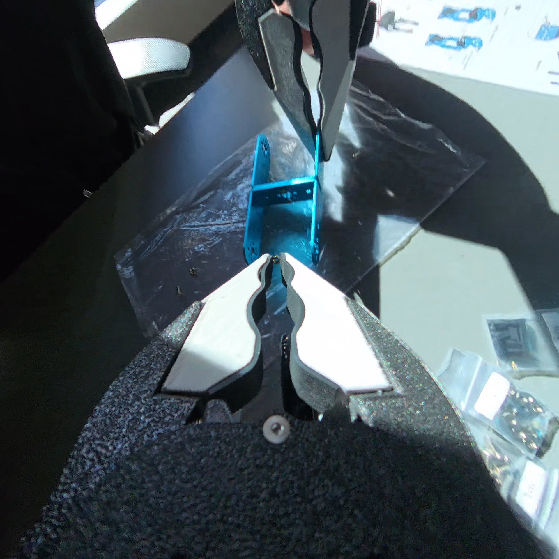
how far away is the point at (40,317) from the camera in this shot 21.6cm
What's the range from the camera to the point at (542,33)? 22.8cm
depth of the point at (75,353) 20.2cm
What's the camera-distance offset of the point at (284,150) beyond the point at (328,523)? 19.5cm
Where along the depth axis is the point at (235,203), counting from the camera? 22.4cm
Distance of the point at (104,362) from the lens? 19.8cm
